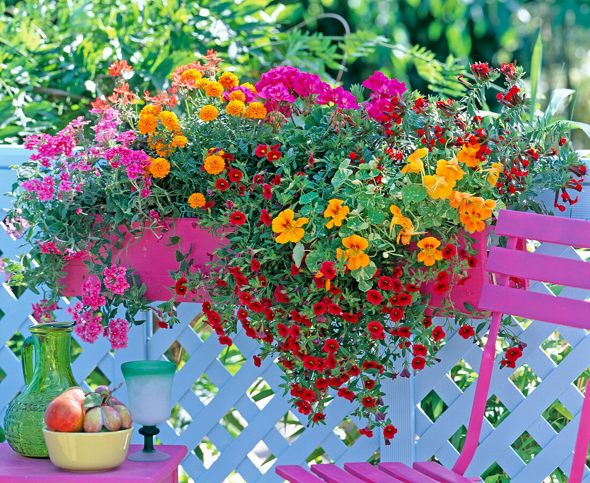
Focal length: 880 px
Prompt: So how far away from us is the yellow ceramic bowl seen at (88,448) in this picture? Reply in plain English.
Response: Roughly 1.51 metres.

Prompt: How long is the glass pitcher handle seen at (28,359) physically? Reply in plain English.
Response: Roughly 0.09 metres at its longest.

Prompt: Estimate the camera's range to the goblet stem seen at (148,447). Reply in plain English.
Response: Approximately 1.65 metres.

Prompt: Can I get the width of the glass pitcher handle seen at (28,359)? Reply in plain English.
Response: roughly 0.02 metres

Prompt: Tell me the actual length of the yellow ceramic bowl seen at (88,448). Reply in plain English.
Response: Around 0.14 metres long.

